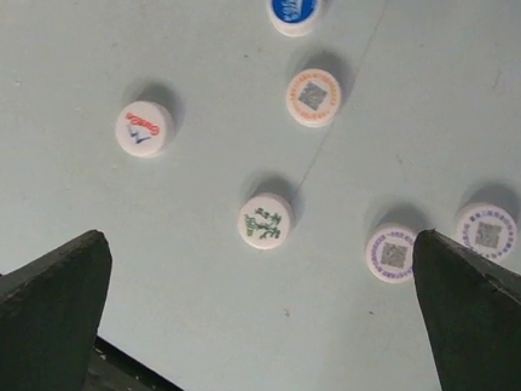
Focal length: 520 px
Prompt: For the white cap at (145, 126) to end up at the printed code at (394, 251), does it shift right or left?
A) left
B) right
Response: B

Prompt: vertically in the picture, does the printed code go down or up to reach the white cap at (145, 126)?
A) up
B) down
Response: A

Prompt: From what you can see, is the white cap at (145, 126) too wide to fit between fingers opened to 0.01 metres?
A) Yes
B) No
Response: A

